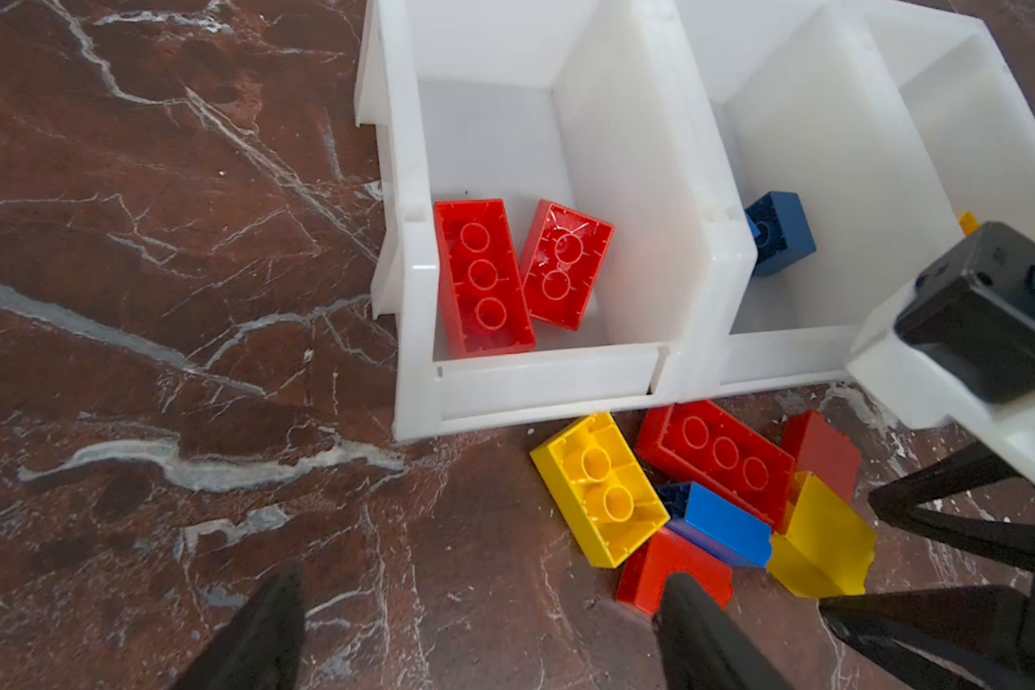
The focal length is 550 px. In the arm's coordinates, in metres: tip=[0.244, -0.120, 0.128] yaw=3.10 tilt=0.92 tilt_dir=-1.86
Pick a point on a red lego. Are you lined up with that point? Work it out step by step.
Red lego: pixel (567, 242)
Going straight down, the gripper lands at: (372, 579)
Error right in the image ≈ 0.075 m
Error up in the image ≈ 0.128 m
Image right, in the arm's axes = (cos(yaw), sin(yaw)) = (cos(3.10), sin(3.10)) = (-0.999, 0.042)
Image up, in the arm's axes = (-sin(yaw), cos(yaw)) = (-0.042, -0.999)
Move = error right × image right + error up × image up = 0.075 × (-0.999, 0.042) + 0.128 × (-0.042, -0.999) = (-0.080, -0.125) m
Goal = tip + move = (0.244, -0.120) + (-0.080, -0.125) = (0.164, -0.245) m
Distance to move = √((-0.080)² + (-0.125)²) = 0.148 m
Lined up (within 0.02 m)? 0.148 ≥ 0.02, so no
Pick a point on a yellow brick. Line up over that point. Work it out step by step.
Yellow brick: pixel (589, 466)
Going straight down, the gripper lands at: (372, 579)
Error right in the image ≈ 0.082 m
Error up in the image ≈ 0.038 m
Image right, in the arm's axes = (cos(yaw), sin(yaw)) = (cos(3.10), sin(3.10)) = (-0.999, 0.042)
Image up, in the arm's axes = (-sin(yaw), cos(yaw)) = (-0.042, -0.999)
Move = error right × image right + error up × image up = 0.082 × (-0.999, 0.042) + 0.038 × (-0.042, -0.999) = (-0.084, -0.035) m
Goal = tip + move = (0.244, -0.120) + (-0.084, -0.035) = (0.160, -0.155) m
Distance to move = √((-0.084)² + (-0.035)²) = 0.091 m
Lined up before moving (within 0.02 m)? 0.091 ≥ 0.02, so no
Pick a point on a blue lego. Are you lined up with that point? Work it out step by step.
Blue lego: pixel (784, 239)
Going straight down, the gripper lands at: (372, 579)
Error right in the image ≈ 0.192 m
Error up in the image ≈ 0.143 m
Image right, in the arm's axes = (cos(yaw), sin(yaw)) = (cos(3.10), sin(3.10)) = (-0.999, 0.042)
Image up, in the arm's axes = (-sin(yaw), cos(yaw)) = (-0.042, -0.999)
Move = error right × image right + error up × image up = 0.192 × (-0.999, 0.042) + 0.143 × (-0.042, -0.999) = (-0.198, -0.135) m
Goal = tip + move = (0.244, -0.120) + (-0.198, -0.135) = (0.046, -0.255) m
Distance to move = √((-0.198)² + (-0.135)²) = 0.240 m
Lined up (within 0.02 m)? 0.240 ≥ 0.02, so no
